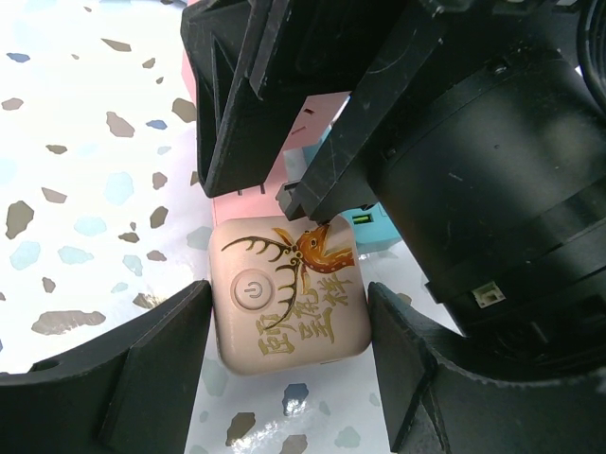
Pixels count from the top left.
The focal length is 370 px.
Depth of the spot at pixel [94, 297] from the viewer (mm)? 189 mm
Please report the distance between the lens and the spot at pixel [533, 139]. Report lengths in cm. 7.0 cm
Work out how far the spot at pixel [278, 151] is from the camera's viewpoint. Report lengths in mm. 116 mm
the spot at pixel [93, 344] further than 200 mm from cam no
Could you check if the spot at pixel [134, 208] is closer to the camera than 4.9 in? no
